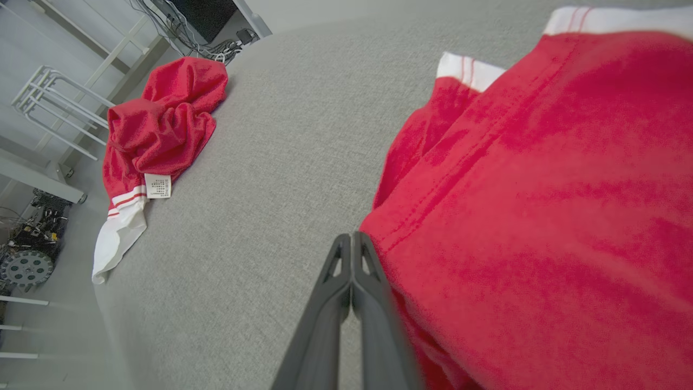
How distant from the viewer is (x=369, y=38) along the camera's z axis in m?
0.275

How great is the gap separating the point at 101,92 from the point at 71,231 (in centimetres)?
127.2

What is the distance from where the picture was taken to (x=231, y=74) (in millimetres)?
409

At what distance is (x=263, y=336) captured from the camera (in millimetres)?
167

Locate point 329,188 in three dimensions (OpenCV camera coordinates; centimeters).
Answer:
(-1.2, -2.0, 19.0)

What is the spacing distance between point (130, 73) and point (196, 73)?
260.6cm

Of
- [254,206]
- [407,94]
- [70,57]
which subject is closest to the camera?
[407,94]

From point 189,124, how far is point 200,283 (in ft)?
0.658

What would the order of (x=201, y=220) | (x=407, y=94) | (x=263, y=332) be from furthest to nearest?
(x=201, y=220) > (x=407, y=94) > (x=263, y=332)

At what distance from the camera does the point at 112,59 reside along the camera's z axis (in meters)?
2.095

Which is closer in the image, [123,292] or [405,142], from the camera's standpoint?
[405,142]

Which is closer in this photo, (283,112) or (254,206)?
(254,206)

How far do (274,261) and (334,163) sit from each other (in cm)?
8.3

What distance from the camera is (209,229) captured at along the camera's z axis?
24.1 centimetres

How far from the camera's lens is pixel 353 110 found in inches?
8.61

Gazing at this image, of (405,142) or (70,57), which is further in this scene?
(70,57)

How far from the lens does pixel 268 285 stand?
0.592 feet

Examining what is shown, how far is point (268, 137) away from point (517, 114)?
212 mm

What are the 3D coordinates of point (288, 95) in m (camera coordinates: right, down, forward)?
(-0.061, -0.128, 0.282)

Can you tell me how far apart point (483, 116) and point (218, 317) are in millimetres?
209

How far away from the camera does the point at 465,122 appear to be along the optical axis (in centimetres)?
12.0

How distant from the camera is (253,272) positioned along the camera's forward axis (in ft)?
0.629

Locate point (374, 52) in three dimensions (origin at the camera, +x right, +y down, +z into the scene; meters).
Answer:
(0.028, -0.156, 0.252)
